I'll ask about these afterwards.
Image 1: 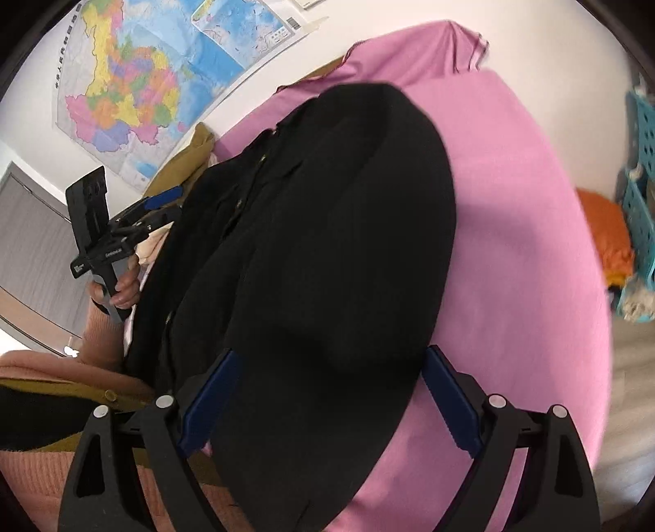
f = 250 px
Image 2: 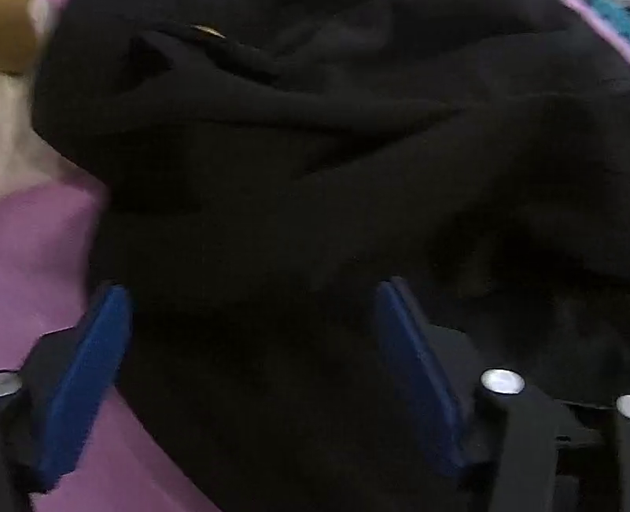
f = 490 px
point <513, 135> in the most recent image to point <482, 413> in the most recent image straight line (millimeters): 123
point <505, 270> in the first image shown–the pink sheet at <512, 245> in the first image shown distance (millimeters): 14
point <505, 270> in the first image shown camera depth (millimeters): 97
